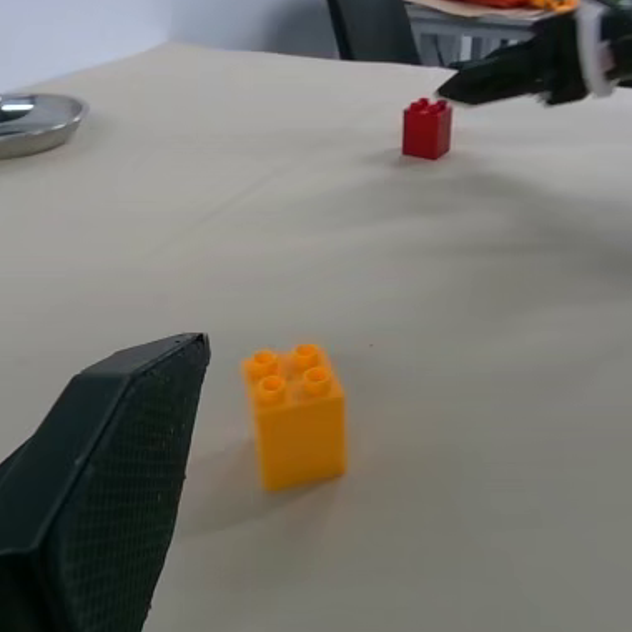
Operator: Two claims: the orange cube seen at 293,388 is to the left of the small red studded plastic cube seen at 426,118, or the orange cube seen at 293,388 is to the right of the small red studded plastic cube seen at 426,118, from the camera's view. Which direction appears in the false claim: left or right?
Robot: right
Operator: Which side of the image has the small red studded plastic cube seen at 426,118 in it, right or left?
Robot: right
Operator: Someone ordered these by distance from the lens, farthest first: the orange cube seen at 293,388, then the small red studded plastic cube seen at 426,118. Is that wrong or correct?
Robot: wrong
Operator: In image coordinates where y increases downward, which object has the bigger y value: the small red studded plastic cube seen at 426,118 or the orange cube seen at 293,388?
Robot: the orange cube
